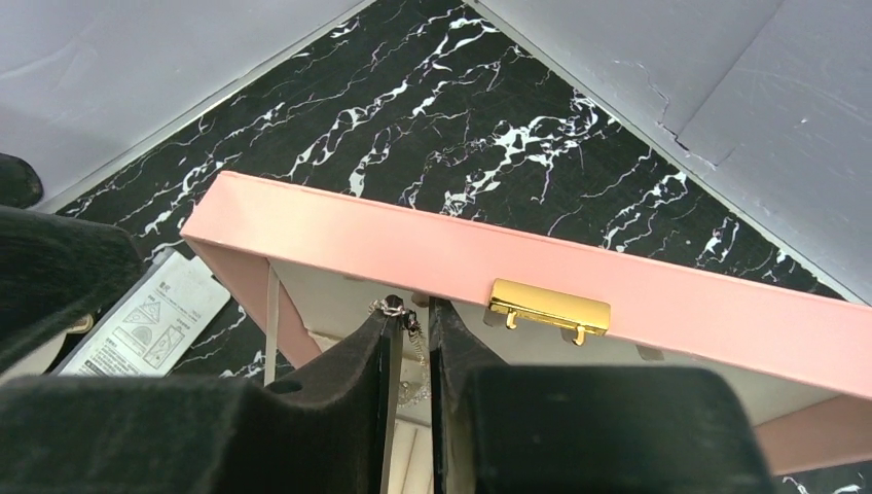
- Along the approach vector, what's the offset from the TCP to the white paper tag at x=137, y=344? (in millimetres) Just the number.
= 98
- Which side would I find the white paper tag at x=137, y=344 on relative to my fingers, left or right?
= left
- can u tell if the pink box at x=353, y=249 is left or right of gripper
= left
